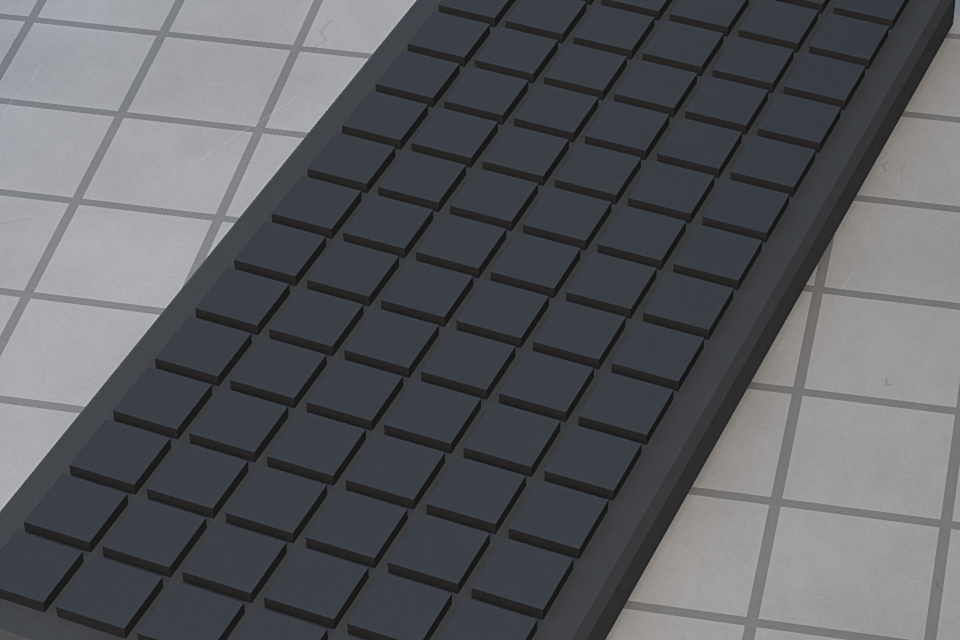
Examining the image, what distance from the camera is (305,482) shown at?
0.626m

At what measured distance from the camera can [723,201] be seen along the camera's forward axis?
697 mm

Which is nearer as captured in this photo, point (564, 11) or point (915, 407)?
point (915, 407)

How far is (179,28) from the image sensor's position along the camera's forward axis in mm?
787

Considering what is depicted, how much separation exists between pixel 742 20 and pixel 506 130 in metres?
0.079

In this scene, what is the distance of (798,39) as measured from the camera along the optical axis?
2.452ft

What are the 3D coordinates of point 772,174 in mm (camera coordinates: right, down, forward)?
(70, -35, 704)

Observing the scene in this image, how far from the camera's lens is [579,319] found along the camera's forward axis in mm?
665

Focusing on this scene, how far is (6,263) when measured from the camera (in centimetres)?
71.2

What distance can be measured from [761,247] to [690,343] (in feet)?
0.134

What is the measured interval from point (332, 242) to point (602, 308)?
0.068m

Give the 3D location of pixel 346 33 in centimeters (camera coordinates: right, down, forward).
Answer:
(-3.6, -7.7, 78.4)

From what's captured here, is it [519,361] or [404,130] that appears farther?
[404,130]

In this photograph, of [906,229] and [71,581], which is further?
[906,229]

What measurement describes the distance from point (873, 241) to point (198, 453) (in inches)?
7.13

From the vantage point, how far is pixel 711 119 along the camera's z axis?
2.373 feet

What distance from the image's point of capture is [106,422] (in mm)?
642
